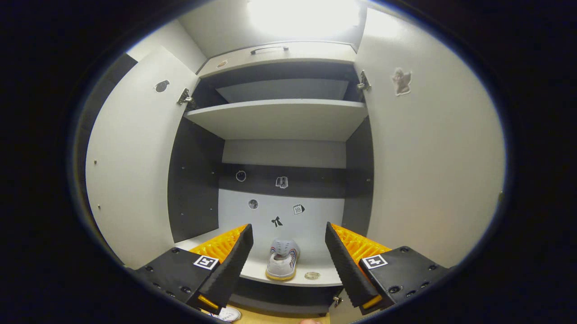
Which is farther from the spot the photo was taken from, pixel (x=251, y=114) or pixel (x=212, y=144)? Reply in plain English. Pixel (x=212, y=144) is the farther one.
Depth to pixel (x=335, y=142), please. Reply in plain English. Pixel (x=335, y=142) sits about 51.4 cm away.
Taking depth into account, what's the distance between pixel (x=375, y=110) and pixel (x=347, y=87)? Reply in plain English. The distance is about 23.7 cm.
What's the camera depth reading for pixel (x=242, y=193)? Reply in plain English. The camera is 52.3 cm from pixel (x=242, y=193).
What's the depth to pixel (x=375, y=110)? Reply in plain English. It's 21.8 cm away.
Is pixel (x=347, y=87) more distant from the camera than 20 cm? Yes
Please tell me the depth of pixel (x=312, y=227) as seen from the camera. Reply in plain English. 46.9 cm from the camera.
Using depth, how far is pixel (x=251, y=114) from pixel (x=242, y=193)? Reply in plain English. ~33.6 cm
